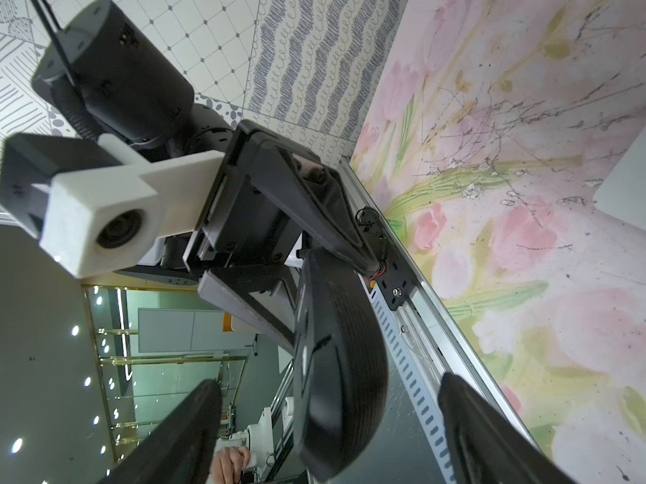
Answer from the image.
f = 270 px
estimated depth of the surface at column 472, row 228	32 centimeters
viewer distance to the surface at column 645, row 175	19 centimeters
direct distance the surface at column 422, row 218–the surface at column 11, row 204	40 centimeters
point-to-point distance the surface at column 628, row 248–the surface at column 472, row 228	14 centimeters
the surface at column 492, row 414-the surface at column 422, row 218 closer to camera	the surface at column 492, row 414
